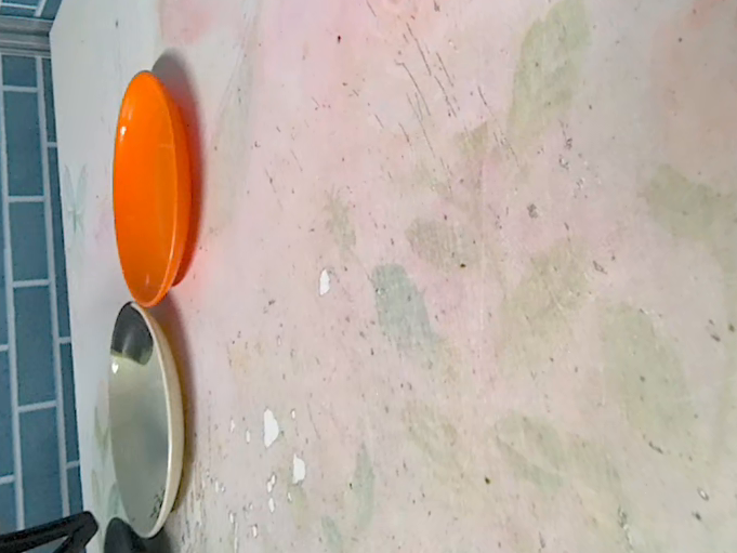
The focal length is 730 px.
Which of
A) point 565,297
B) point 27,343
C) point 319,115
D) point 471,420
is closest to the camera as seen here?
point 565,297

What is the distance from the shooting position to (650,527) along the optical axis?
20.3cm

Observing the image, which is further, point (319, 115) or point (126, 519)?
point (126, 519)

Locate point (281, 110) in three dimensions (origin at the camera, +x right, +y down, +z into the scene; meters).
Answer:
(-0.042, -0.081, 0.383)

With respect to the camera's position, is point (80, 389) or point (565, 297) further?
point (80, 389)

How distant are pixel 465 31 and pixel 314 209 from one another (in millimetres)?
134

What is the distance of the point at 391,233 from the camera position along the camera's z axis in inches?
12.01

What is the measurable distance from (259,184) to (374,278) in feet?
0.409

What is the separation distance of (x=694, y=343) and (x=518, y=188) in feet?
0.251

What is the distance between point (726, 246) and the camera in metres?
0.172

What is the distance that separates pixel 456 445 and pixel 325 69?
0.557 ft

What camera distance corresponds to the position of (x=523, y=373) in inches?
9.58

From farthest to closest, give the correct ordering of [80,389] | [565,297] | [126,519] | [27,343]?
[27,343] → [80,389] → [126,519] → [565,297]

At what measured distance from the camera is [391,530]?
1.053 feet

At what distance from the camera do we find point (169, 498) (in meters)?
0.548

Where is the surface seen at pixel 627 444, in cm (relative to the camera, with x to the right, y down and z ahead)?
(7.5, 4.4, 20.7)

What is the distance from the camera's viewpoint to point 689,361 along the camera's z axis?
18.6cm

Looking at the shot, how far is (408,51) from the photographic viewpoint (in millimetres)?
284

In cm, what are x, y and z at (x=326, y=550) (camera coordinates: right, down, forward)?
(-1.5, 11.8, 37.3)

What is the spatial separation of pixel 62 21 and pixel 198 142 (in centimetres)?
44.2

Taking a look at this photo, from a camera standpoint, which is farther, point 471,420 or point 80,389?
point 80,389

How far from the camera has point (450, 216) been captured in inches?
10.62

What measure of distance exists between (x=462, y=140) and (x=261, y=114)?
0.577 feet
